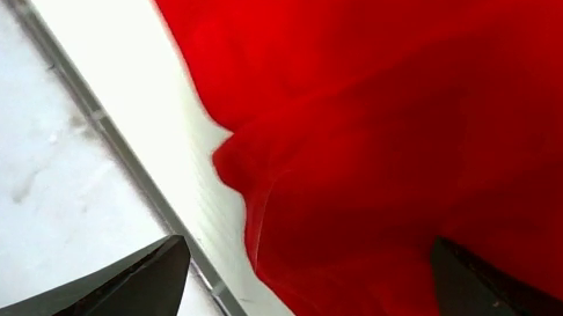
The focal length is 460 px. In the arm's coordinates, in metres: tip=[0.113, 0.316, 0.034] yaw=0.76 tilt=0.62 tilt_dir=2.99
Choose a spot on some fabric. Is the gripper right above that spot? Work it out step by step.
Fabric: at (473, 78)
Where the gripper would land: (311, 243)
Error right in the picture ≈ 0.043 m
Error up in the picture ≈ 0.056 m
Picture right, in the arm's axes = (cos(yaw), sin(yaw)) = (cos(0.76), sin(0.76)) = (0.725, 0.689)
Picture up, in the arm's axes = (-sin(yaw), cos(yaw)) = (-0.689, 0.725)
Move = error right · picture right + error up · picture up = 0.043 · (0.725, 0.689) + 0.056 · (-0.689, 0.725) = (-0.007, 0.070) m
New position = tip + move = (0.113, 0.316) + (-0.007, 0.070) = (0.106, 0.386) m
Distance to move = √((-0.007)² + 0.070²) = 0.070 m
Lined up (within 0.02 m)? 0.070 ≥ 0.02, so no
